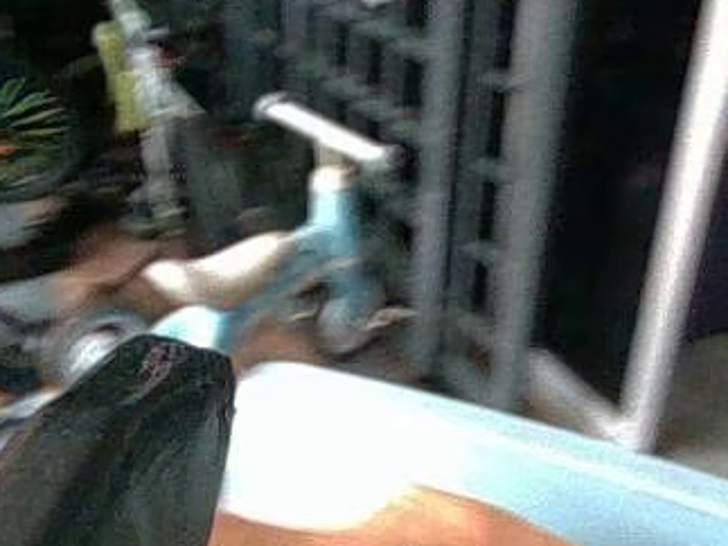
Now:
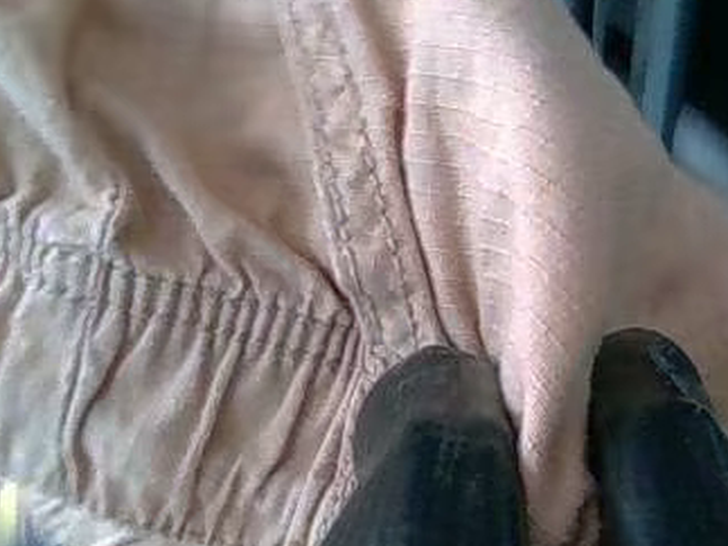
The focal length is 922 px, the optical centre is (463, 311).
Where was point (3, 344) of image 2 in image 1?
hidden
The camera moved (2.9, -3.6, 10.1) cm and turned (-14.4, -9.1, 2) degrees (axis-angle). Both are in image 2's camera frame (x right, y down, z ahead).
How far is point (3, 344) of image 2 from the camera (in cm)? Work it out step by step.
In image 1: hidden, so can't triangulate
Depth by eye ≈ 11.5 cm
